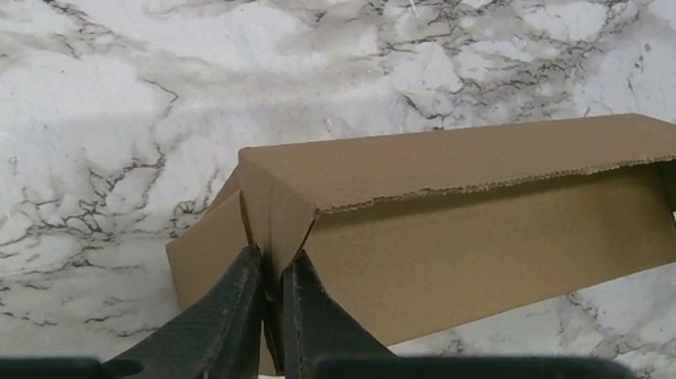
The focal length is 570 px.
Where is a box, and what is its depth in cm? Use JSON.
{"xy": [456, 226], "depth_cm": 18.5}
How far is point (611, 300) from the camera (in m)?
0.344
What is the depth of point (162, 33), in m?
0.240
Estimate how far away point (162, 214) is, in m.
0.233
